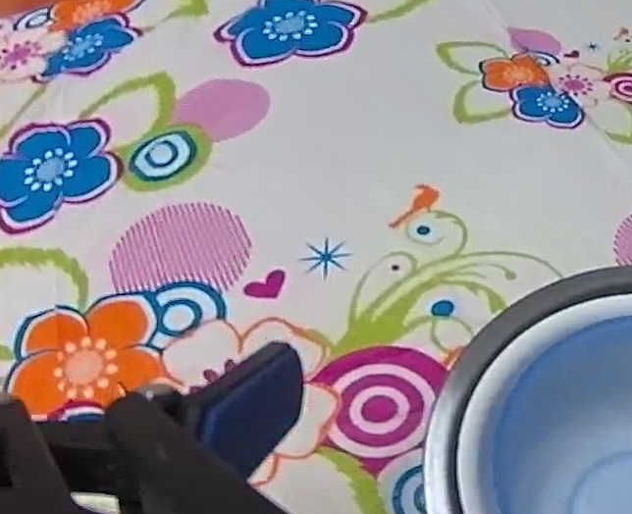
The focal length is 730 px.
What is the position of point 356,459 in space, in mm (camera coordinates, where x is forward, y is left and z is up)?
(238, -11, -67)

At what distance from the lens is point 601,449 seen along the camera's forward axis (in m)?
0.217

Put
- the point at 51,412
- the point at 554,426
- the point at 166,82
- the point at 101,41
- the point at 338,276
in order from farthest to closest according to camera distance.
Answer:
the point at 101,41 → the point at 166,82 → the point at 338,276 → the point at 51,412 → the point at 554,426

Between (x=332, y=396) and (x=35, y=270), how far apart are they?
5.84 inches

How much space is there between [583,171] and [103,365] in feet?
0.737

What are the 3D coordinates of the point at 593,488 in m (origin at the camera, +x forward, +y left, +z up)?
(0.213, -0.084, -0.076)

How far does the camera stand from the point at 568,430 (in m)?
0.212

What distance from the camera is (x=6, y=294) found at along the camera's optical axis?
303mm

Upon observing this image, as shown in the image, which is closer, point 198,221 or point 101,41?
point 198,221

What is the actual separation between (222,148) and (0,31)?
23.1 cm

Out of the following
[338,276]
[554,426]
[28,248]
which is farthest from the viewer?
[28,248]

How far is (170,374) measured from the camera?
0.883 feet

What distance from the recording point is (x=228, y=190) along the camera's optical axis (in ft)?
1.087

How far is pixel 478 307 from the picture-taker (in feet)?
0.896

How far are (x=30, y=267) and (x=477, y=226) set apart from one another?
19.9 cm

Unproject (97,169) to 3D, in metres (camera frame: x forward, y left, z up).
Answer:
(0.352, 0.110, 0.040)

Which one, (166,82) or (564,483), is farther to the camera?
(166,82)

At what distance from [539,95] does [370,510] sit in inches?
9.15

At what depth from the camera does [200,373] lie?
26.8cm

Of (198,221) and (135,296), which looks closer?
(135,296)

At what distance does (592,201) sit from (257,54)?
0.207 m

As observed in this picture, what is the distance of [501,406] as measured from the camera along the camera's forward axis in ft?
0.631

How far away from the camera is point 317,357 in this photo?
0.267 m
